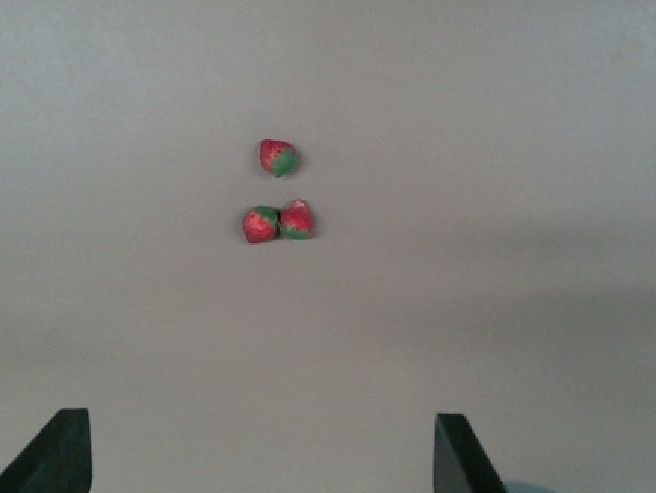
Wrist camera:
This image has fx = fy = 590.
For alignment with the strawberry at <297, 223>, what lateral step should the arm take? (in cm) right: 0.6 centimetres
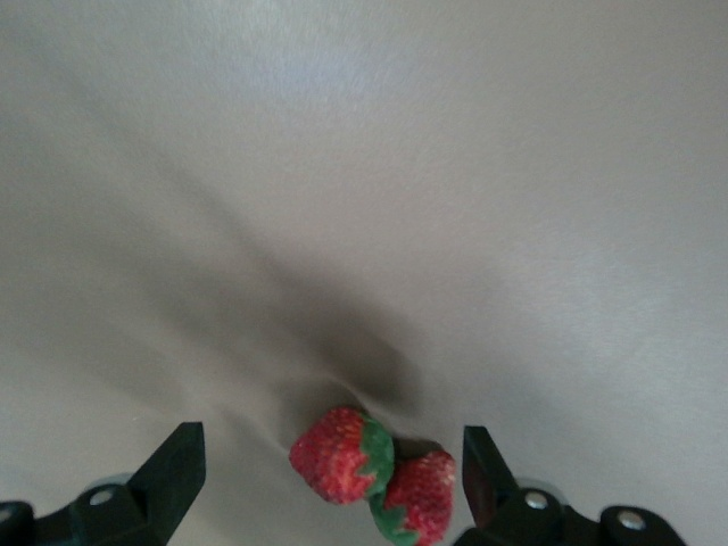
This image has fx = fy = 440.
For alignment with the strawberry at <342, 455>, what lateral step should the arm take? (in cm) right: 0.3 centimetres
